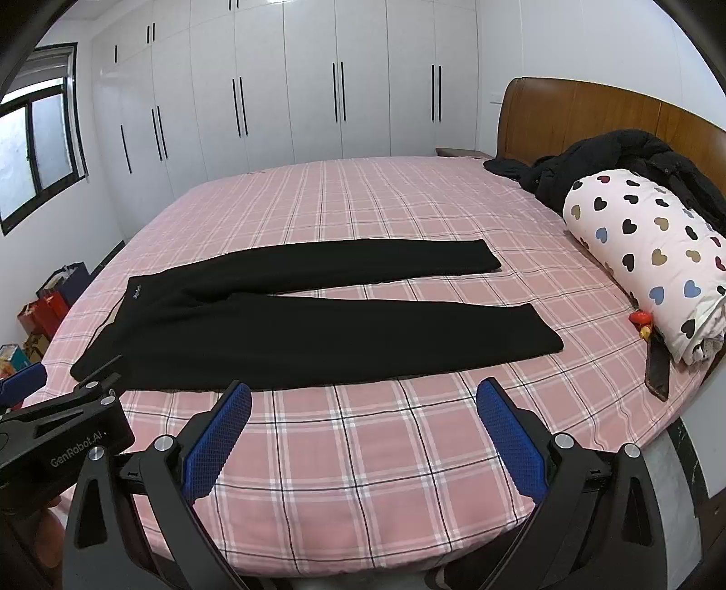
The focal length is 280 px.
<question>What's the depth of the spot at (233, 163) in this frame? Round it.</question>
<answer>The spot at (233, 163) appears at a camera distance of 202 cm.</answer>
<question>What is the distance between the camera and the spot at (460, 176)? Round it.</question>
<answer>Along the camera's viewing axis, the spot at (460, 176) is 122 cm out.</answer>
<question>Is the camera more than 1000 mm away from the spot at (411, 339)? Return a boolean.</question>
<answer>False</answer>
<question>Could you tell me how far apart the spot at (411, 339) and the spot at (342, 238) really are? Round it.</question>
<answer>Going straight from the spot at (411, 339) to the spot at (342, 238) covers 36 cm.</answer>
